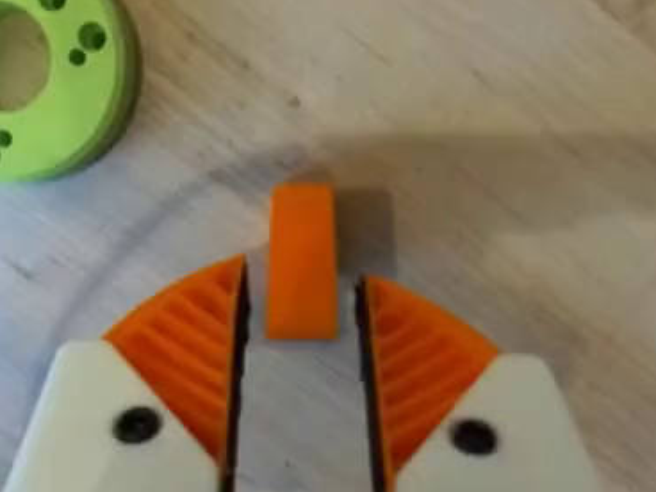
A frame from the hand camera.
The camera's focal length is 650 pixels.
Guess how far point (230,218) is from the lens. Around 25.5 centimeters
Can you measure point (134,57) to point (557,366)? Around 20.4 centimeters
How distant is point (173,229) from point (175,214)? Around 0.6 centimeters
depth of point (557,366) Around 26.6 centimeters
Can you estimate how far point (230,218) is from point (542,241)? Around 12.2 centimeters
Point (173,229) — depth? Around 25.5 centimeters
Let me know the depth of point (175,214). Around 25.5 centimeters
